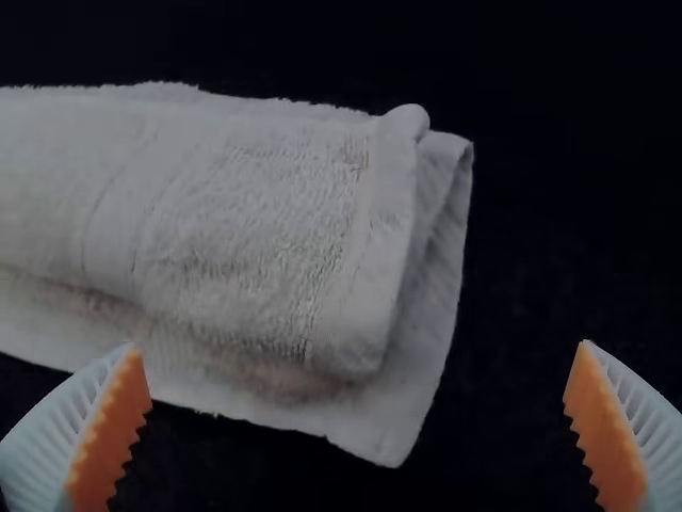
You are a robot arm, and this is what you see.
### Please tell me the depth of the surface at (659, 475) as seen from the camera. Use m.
Close to 0.081 metres.

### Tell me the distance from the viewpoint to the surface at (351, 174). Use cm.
About 14.9 centimetres from the camera.

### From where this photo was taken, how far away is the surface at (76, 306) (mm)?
171 millimetres or so.

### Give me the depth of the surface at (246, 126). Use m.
The depth is 0.164 metres.

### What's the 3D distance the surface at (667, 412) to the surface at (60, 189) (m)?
My estimate is 0.170 metres.

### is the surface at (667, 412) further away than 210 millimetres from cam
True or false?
False

